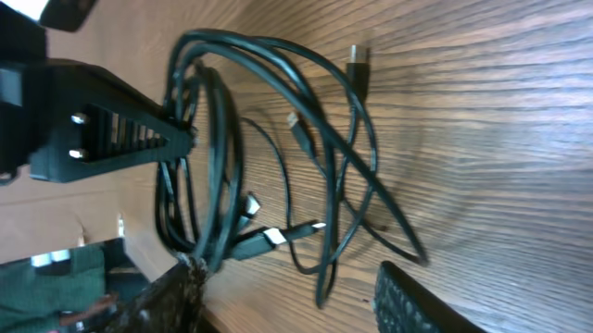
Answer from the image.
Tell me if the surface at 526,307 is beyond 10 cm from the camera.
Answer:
Yep.
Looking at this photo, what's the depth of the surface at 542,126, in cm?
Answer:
About 15.2 cm.
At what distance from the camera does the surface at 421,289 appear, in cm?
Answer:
About 7.3 cm.
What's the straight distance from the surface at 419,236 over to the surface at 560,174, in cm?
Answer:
About 8.7 cm.
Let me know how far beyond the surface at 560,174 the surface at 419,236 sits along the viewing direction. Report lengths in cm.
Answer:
About 5.8 cm.
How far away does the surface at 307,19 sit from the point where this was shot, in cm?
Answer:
About 26.5 cm.
